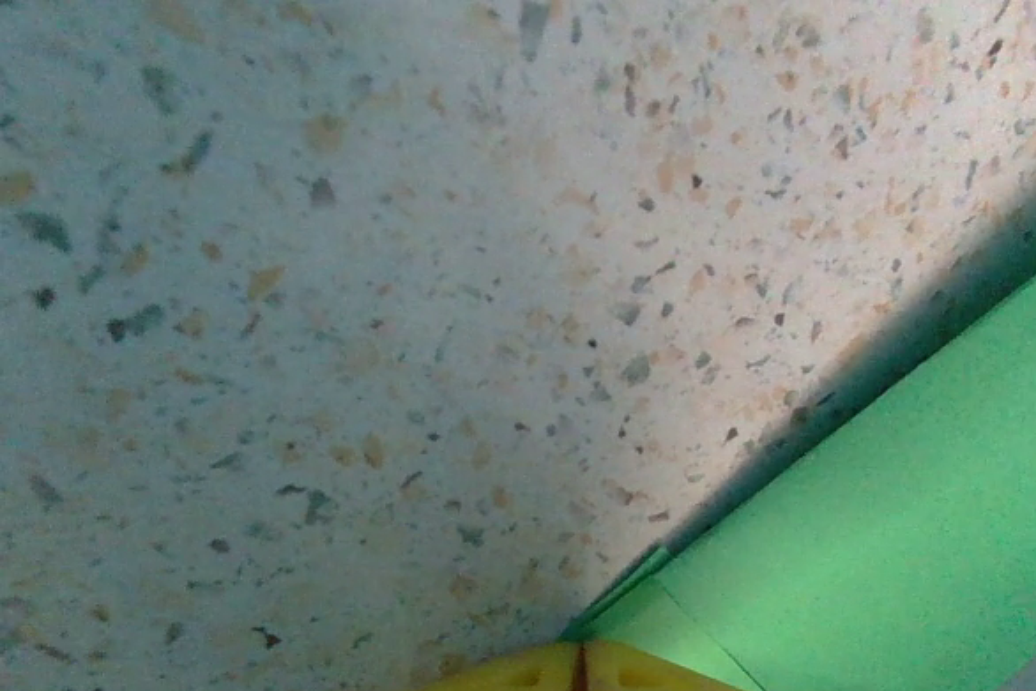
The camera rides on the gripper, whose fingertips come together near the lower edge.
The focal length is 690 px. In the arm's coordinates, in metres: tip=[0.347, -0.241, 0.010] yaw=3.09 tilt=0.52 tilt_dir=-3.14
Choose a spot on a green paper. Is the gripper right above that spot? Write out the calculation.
Green paper: pixel (952, 529)
Where the gripper would land: (574, 674)
Error right in the picture ≈ 0.069 m
Error up in the picture ≈ 0.005 m
Picture right, in the arm's axes = (cos(yaw), sin(yaw)) = (cos(3.09), sin(3.09)) = (-0.999, 0.052)
Picture up, in the arm's axes = (-sin(yaw), cos(yaw)) = (-0.052, -0.999)
Move = error right * picture right + error up * picture up = 0.069 * (-0.999, 0.052) + 0.005 * (-0.052, -0.999) = (-0.069, -0.001) m
Target = tip + move = (0.347, -0.241) + (-0.069, -0.001) = (0.278, -0.242) m
Distance to move = sqrt((-0.069)^2 + (-0.001)^2) = 0.069 m
Lined up (within 0.02 m)? 0.069 >= 0.02, so no
